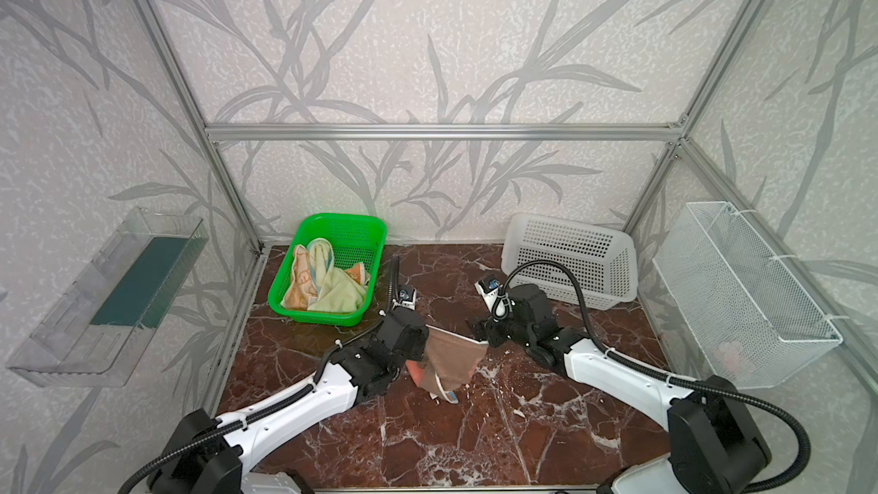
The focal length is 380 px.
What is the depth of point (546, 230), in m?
1.18
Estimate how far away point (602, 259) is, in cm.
117.7
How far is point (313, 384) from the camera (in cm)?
52.6
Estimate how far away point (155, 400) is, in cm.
82.3
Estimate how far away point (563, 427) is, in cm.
87.0
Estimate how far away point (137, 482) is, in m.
0.39
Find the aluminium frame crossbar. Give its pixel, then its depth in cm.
(677, 132), 96.0 cm
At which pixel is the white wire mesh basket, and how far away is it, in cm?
(768, 337), 61.5 cm
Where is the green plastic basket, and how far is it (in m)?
(360, 238), 1.154 m
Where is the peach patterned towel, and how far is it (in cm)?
(302, 292), 103.3 cm
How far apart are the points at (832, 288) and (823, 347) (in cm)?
11.1
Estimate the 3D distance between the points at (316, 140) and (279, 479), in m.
0.80
